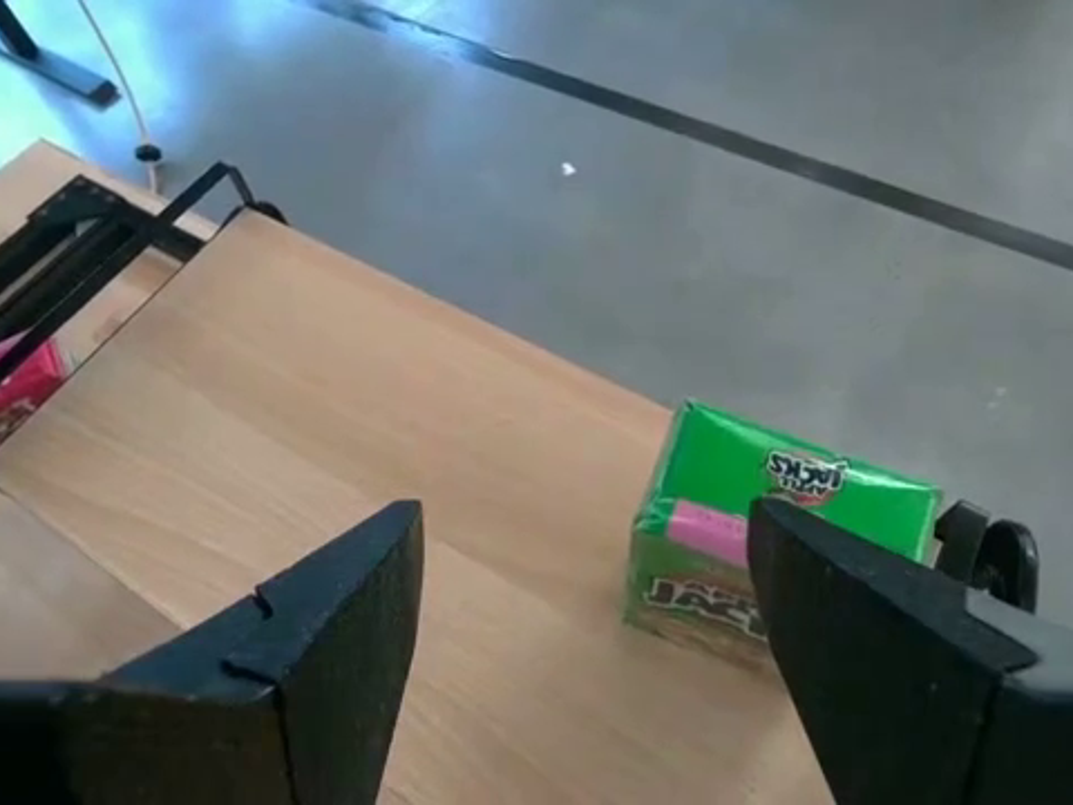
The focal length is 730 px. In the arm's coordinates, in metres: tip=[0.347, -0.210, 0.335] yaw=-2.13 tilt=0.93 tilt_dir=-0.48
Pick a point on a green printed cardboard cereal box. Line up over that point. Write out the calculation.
Green printed cardboard cereal box: at (732, 461)
Going straight down, the gripper lands at: (608, 726)
Error right in the image ≈ 0.037 m
Error up in the image ≈ 0.047 m
Image right, in the arm's axes = (cos(yaw), sin(yaw)) = (cos(-2.13), sin(-2.13)) = (-0.531, -0.848)
Image up, in the arm's axes = (-sin(yaw), cos(yaw)) = (0.848, -0.531)
Move = error right · image right + error up · image up = 0.037 · (-0.531, -0.848) + 0.047 · (0.848, -0.531) = (0.020, -0.056) m
Goal = tip + move = (0.347, -0.210) + (0.020, -0.056) = (0.367, -0.266) m
Length of the move = √(0.020² + (-0.056)²) = 0.059 m
Already lined up (within 0.02 m)? 0.059 ≥ 0.02, so no
